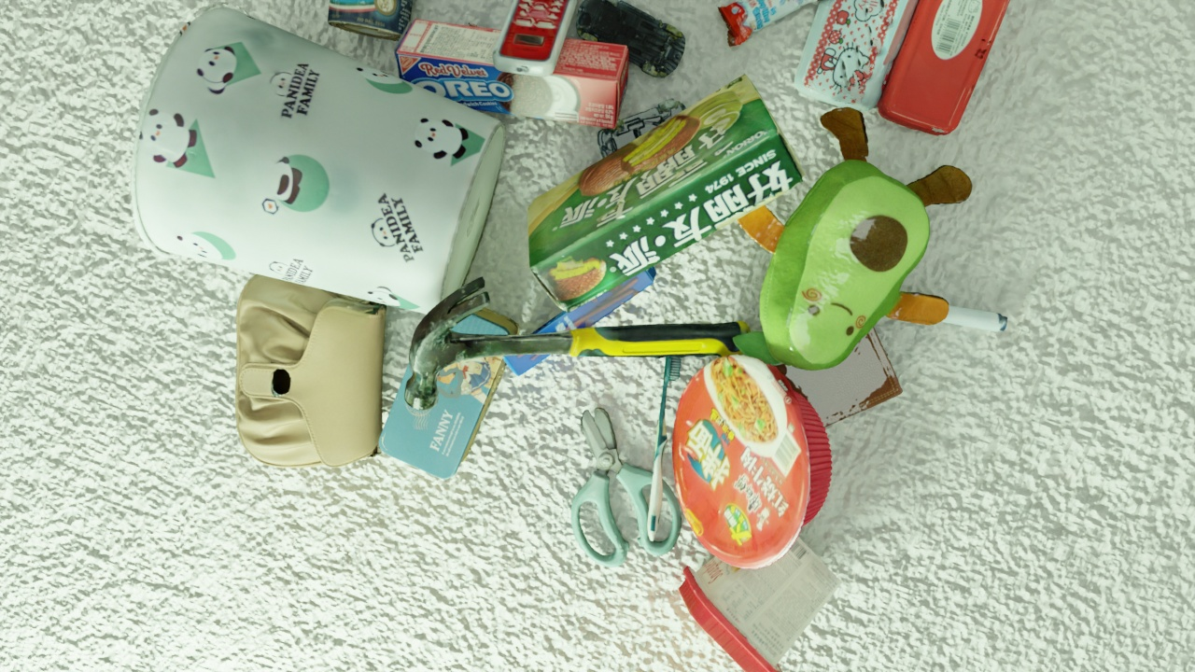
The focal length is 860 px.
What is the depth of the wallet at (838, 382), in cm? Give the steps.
Opposite edges: (801, 392), (888, 357)
Actual span: about 9.0 cm
Apparent span = sqrt((888 - 801)^2 + (392 - 357)^2) = 94 px
Distance = focal length * actual span / apparent span = 860 * 9.0 / 94 = 82.3 cm
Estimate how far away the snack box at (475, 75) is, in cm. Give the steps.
Opposite edges: (395, 55), (626, 84)
Actual span: about 21.4 cm
Apparent span = sqrt((626 - 395)^2 + (84 - 55)^2) = 233 px
Distance = focal length * actual span / apparent span = 860 * 21.4 / 233 = 79.0 cm
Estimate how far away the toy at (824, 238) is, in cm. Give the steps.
Opposite edges: (833, 109), (833, 366)
Actual span: about 23.1 cm
Apparent span = 366 - 109 = 257 px
Distance = focal length * actual span / apparent span = 860 * 23.1 / 257 = 77.3 cm
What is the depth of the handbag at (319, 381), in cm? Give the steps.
Opposite edges: (309, 287), (309, 466)
Actual span: about 17.7 cm
Apparent span = 466 - 287 = 179 px
Distance = focal length * actual span / apparent span = 860 * 17.7 / 179 = 85.0 cm
